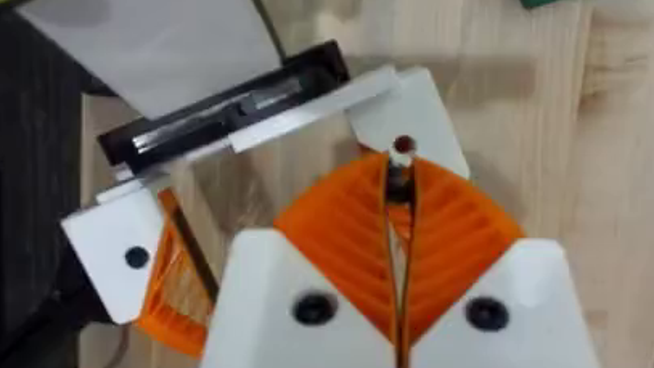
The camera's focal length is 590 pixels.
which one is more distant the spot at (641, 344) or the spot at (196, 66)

the spot at (641, 344)

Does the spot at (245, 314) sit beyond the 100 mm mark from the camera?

yes

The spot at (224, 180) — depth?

445 mm

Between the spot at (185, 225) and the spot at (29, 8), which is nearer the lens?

the spot at (29, 8)

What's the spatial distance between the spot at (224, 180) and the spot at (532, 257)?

329 mm

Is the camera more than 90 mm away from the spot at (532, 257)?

yes

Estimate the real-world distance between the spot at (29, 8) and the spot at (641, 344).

460 mm

